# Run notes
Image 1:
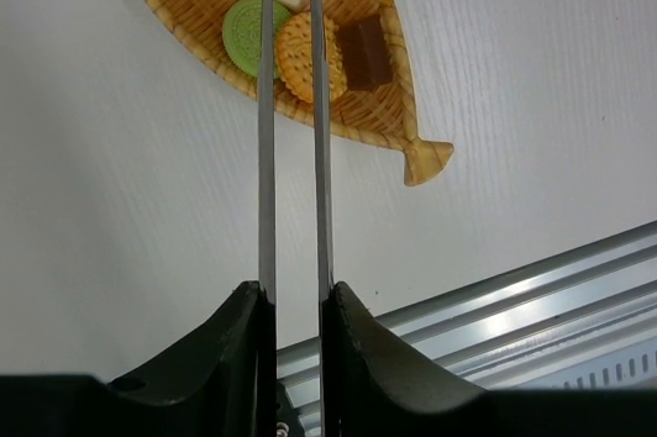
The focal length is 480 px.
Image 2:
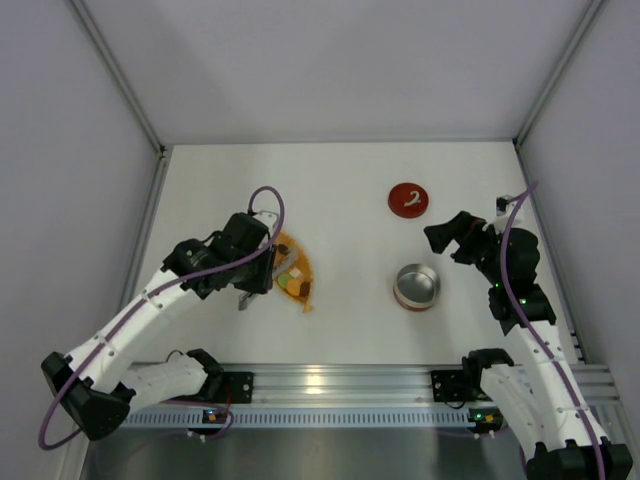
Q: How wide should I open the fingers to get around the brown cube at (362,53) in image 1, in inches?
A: I'd put it at 0.9 inches.
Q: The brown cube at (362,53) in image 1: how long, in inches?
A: Maybe 1.4 inches.
